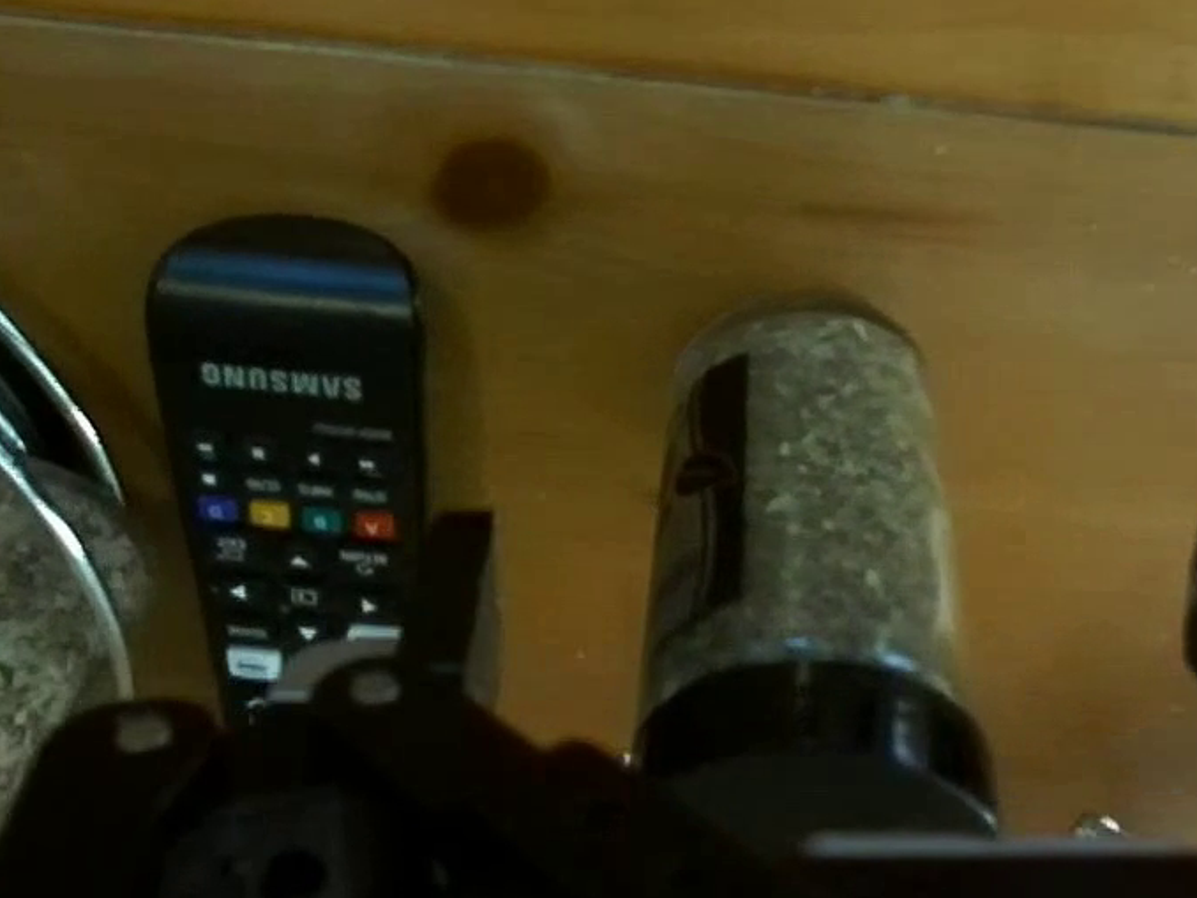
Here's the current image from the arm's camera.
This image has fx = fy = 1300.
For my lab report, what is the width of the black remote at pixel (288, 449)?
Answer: Roughly 0.044 m.
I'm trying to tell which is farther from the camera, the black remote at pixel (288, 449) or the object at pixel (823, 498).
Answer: The black remote, it's more distant.
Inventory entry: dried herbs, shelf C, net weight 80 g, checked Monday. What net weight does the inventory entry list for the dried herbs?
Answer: The listed net weight is 80 g.
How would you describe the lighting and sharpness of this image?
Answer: Dim and slightly blurry
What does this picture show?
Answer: A remote control and a clear container of dried, flaky material lie on a wooden surface, with dark gripper parts in the foreground.
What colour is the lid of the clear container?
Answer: The lid is black.
